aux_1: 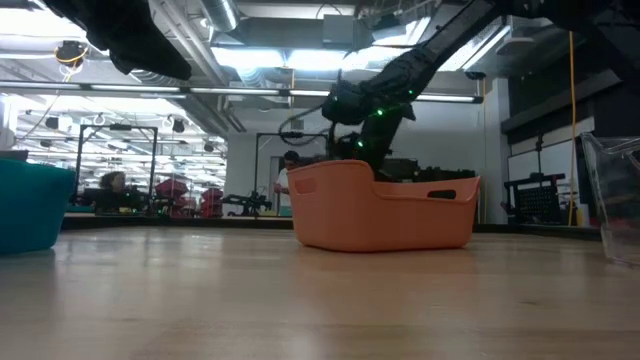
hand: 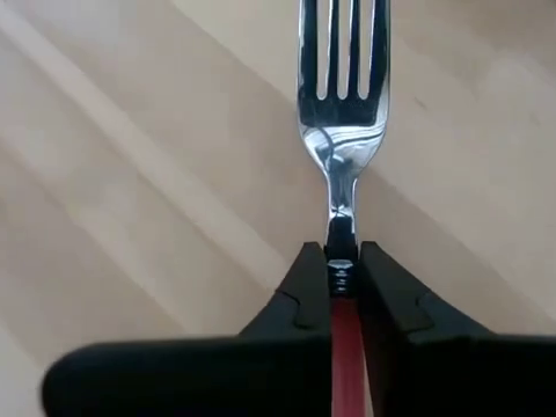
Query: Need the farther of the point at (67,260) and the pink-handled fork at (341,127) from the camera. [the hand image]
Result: the point at (67,260)
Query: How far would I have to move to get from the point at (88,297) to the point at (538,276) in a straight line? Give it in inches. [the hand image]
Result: 6.7 inches
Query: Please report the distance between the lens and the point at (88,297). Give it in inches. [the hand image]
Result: 6.0 inches
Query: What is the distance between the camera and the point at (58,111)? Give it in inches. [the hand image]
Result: 6.5 inches
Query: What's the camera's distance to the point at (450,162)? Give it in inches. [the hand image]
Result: 5.5 inches
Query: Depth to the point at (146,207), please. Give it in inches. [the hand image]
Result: 6.0 inches
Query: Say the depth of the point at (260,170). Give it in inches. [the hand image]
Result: 5.9 inches
